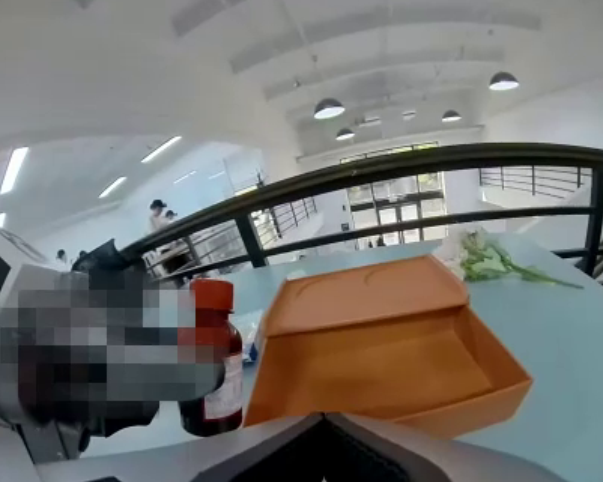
How far away does the surface at (x=406, y=227) sit from the point where this was shot?
Answer:
Approx. 76.6 centimeters.
Not the pixel distance, the real one: how far is the box at (x=379, y=355) from the bottle at (x=227, y=388)?
Answer:
Approx. 18.9 centimeters.
The box at (x=379, y=355) or the bottle at (x=227, y=388), which one's closer?
Answer:
The bottle.
Hey, which is nearer the camera, the surface at (x=432, y=395) or the surface at (x=388, y=268)?
Answer:
The surface at (x=432, y=395).
Which one is more in the foreground, the surface at (x=515, y=379) or the surface at (x=403, y=353)?
Answer:
The surface at (x=515, y=379).
Work out how far the surface at (x=193, y=135) is from the camera's viewpoint.
Answer:
Approx. 322.6 centimeters.
In this photo, does the surface at (x=325, y=183) lie less than 39 centimeters from the point the shot was taken from?
Answer:
No.
